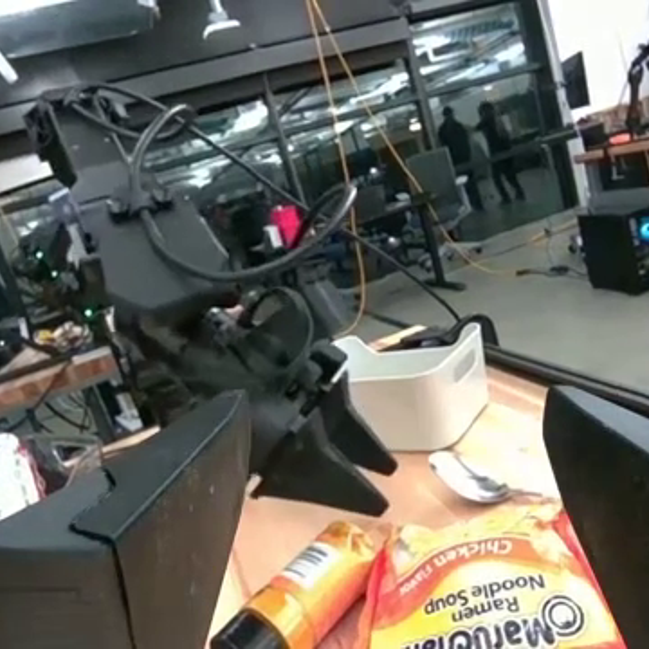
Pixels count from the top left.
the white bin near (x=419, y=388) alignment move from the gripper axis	48 millimetres to the right, 191 millimetres down.
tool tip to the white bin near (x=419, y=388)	432 millimetres.
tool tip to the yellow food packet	250 millimetres.
